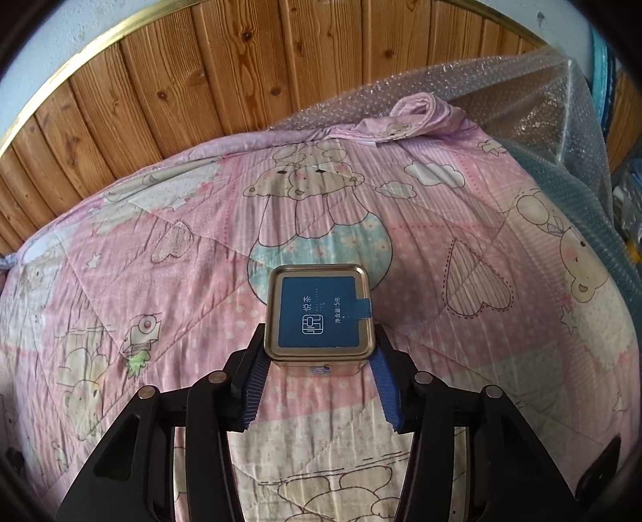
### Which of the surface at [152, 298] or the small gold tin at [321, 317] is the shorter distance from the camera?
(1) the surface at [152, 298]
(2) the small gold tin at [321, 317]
(2) the small gold tin at [321, 317]

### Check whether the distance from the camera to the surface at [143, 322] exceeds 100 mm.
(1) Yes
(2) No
(1) Yes

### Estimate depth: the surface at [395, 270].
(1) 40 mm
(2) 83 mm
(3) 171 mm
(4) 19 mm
(3) 171 mm

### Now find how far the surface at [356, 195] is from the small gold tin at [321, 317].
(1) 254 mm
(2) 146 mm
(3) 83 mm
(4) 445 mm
(2) 146 mm

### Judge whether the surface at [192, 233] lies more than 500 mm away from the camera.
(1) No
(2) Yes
(1) No

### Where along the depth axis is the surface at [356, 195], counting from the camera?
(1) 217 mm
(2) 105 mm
(1) 217 mm

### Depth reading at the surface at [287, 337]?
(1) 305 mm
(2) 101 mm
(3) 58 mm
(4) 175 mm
(2) 101 mm

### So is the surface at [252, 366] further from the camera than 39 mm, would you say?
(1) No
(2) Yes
(2) Yes

